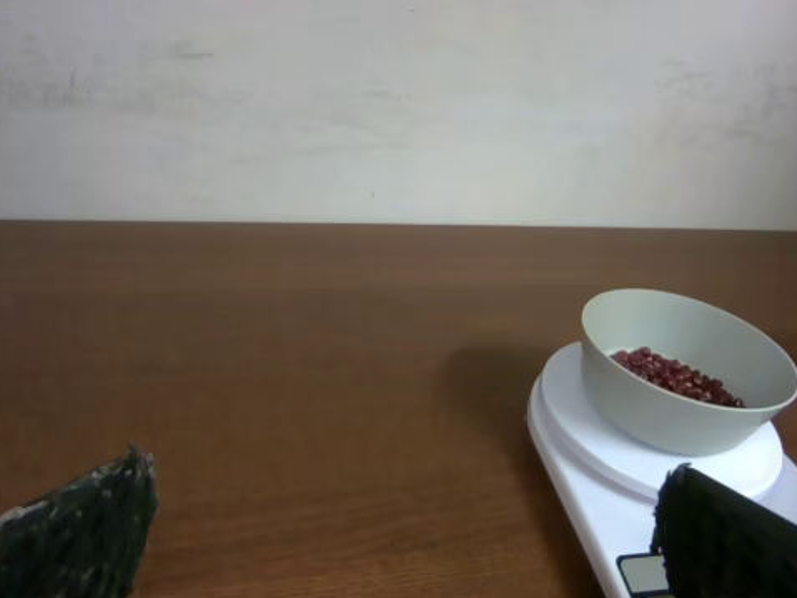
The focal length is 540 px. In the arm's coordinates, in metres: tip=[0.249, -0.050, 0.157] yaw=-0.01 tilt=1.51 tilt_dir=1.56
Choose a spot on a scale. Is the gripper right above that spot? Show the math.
Scale: pixel (608, 468)
Spot straight below the gripper: below the picture
Gap right in the picture ≈ 0.117 m
Gap up in the picture ≈ 0.142 m
Picture right, in the arm's axes = (cos(yaw), sin(yaw)) = (cos(-0.01), sin(-0.01)) = (1.000, -0.010)
Picture up, in the arm's axes = (-sin(yaw), cos(yaw)) = (0.010, 1.000)
Move = gap right × picture right + gap up × picture up = 0.117 × (1.000, -0.010) + 0.142 × (0.010, 1.000) = (0.118, 0.141) m
Target = tip + move = (0.249, -0.050) + (0.118, 0.141) = (0.367, 0.091) m
Distance to move = √(0.118² + 0.141²) = 0.184 m
Lined up (within 0.02 m)? 0.184 ≥ 0.02, so no
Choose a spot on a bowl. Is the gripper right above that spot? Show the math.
Bowl: pixel (634, 318)
Spot straight below the gripper: below the picture
Gap right in the picture ≈ 0.158 m
Gap up in the picture ≈ 0.247 m
Picture right, in the arm's axes = (cos(yaw), sin(yaw)) = (cos(-0.01), sin(-0.01)) = (1.000, -0.010)
Picture up, in the arm's axes = (-sin(yaw), cos(yaw)) = (0.010, 1.000)
Move = gap right × picture right + gap up × picture up = 0.158 × (1.000, -0.010) + 0.247 × (0.010, 1.000) = (0.160, 0.245) m
Target = tip + move = (0.249, -0.050) + (0.160, 0.245) = (0.409, 0.195) m
Distance to move = √(0.160² + 0.245²) = 0.293 m
Lined up (within 0.02 m)? 0.293 ≥ 0.02, so no
